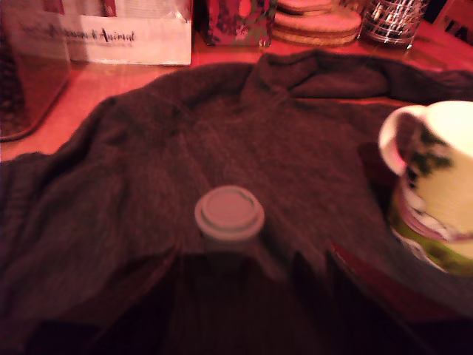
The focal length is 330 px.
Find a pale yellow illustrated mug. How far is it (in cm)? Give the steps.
Position in the image: (431, 214)
Opposite edges: (425, 106), (425, 261)
Size in the image = 261 - 106 = 155 px
True size: about 9.4 cm
Distance from the camera = focal length * true size / size in the image = 330 * 9.4 / 155 = 20.0 cm
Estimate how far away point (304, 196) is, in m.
0.244
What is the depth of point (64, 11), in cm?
35.3
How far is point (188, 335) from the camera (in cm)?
16.2
